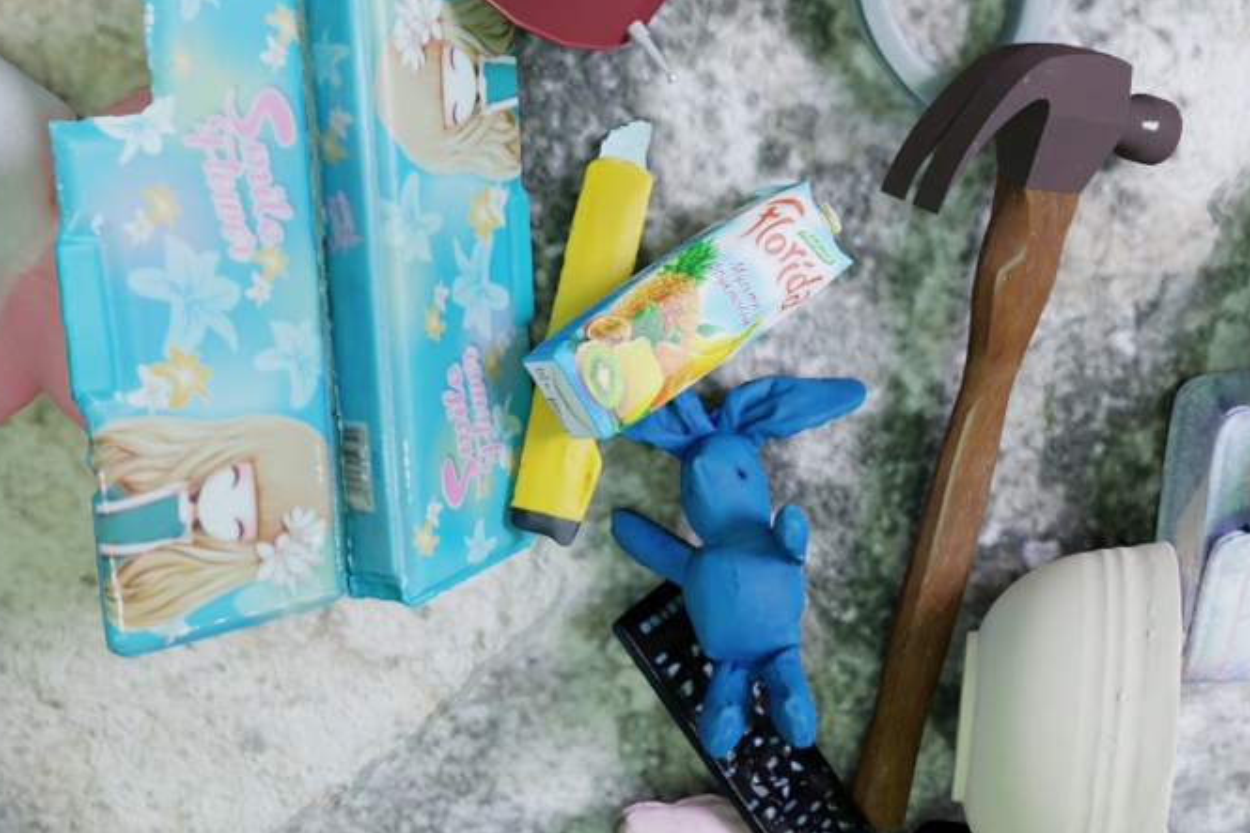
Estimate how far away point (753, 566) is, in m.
0.621
